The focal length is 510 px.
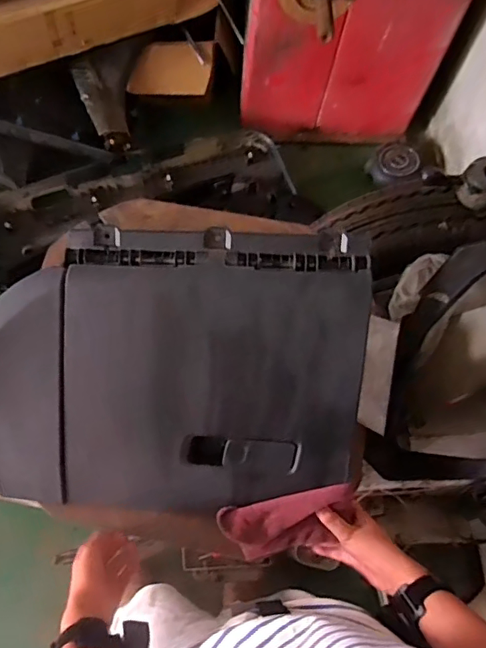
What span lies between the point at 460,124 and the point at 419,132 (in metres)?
0.201

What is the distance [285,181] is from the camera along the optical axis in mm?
1648

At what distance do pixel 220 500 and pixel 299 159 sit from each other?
1.454 meters

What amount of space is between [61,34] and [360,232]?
951 mm

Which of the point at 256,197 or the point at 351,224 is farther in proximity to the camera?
the point at 256,197

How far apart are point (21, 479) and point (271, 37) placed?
1.364 m

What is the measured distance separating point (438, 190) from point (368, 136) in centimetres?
85.9

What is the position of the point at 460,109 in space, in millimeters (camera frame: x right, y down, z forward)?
(632, -626, 1650)

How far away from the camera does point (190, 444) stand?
0.628 m

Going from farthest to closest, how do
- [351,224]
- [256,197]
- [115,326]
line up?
[256,197] > [351,224] > [115,326]

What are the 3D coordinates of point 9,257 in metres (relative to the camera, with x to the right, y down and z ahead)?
(-0.689, -0.193, 1.435)

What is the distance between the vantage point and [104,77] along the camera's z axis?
1546 mm

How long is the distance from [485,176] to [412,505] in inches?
24.81

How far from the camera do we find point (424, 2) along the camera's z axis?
1470 mm

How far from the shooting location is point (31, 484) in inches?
24.90

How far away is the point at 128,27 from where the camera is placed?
139.6cm

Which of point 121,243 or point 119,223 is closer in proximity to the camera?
point 121,243

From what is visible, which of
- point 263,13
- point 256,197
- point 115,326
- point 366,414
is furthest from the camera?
point 256,197

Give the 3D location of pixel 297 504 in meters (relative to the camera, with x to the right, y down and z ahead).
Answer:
(0.066, 0.227, 0.631)

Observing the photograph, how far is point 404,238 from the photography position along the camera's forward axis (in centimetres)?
104.5

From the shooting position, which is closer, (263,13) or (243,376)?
(243,376)

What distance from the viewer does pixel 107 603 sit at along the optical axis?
1.814 feet

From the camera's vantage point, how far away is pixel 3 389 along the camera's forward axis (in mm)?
577
